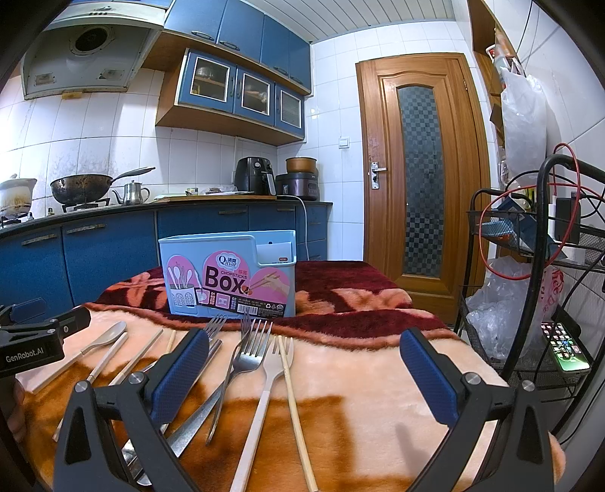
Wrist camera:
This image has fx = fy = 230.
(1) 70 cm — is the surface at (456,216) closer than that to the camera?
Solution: no
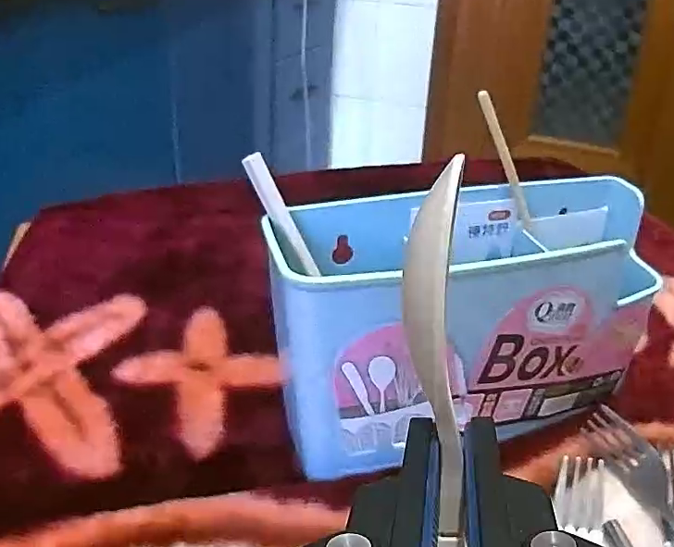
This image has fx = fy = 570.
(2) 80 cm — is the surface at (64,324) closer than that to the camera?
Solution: yes
